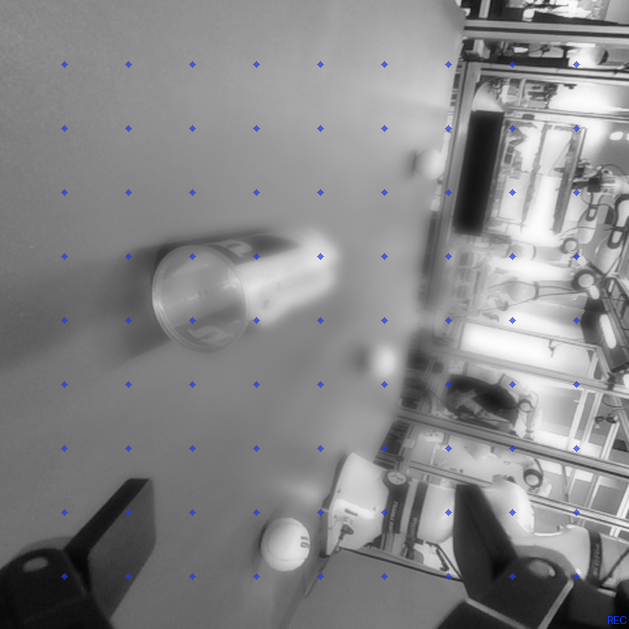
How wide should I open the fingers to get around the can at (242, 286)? 6.7 cm
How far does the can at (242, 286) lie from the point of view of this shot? 34.2 cm
